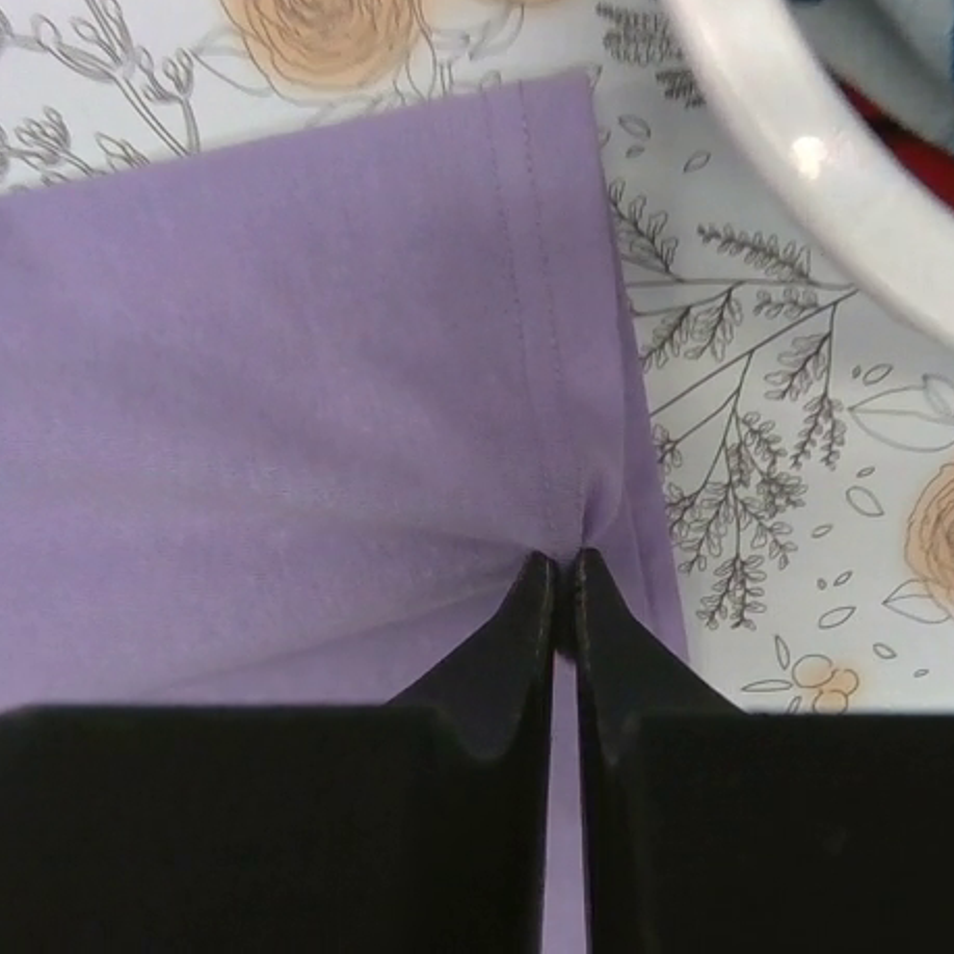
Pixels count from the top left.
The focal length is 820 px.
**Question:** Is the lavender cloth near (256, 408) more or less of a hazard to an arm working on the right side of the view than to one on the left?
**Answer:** Less

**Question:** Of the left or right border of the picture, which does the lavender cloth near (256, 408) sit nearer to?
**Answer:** Left

